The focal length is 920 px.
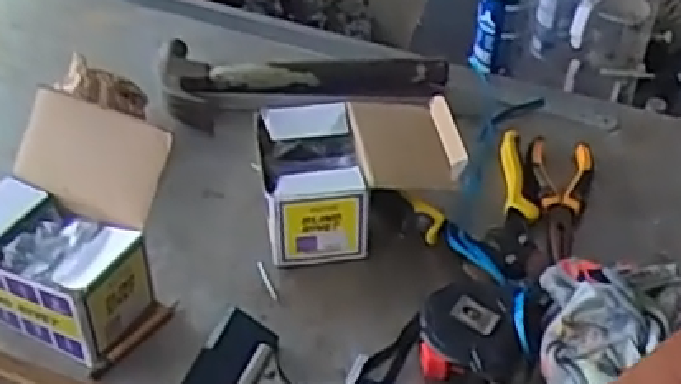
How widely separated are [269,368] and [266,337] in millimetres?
29

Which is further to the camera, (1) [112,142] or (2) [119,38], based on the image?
(2) [119,38]

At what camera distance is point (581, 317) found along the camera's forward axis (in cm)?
67.7

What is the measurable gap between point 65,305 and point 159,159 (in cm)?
12.2

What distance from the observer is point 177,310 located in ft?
2.42

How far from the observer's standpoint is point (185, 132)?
884 millimetres

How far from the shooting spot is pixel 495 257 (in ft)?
2.46

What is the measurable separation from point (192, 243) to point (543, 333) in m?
0.30

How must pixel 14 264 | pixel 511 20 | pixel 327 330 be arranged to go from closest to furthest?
1. pixel 14 264
2. pixel 327 330
3. pixel 511 20

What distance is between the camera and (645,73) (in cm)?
126.8

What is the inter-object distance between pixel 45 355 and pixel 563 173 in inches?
19.01

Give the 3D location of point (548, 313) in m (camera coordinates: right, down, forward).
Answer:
(0.159, 0.093, 0.700)

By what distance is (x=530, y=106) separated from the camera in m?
0.93

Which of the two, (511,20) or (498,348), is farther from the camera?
(511,20)

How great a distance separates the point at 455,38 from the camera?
1.38 m

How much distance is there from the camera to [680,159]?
2.894 feet

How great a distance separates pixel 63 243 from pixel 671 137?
0.58m

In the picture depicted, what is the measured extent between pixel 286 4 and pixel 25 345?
1617 millimetres

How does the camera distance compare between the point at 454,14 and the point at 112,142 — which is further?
the point at 454,14

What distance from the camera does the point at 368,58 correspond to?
0.96 m

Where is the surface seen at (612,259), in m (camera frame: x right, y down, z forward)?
(0.234, 0.058, 0.786)

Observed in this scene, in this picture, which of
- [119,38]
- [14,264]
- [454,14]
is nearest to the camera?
[14,264]

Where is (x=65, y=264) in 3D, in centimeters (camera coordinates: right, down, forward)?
(-19.6, 5.2, 66.3)
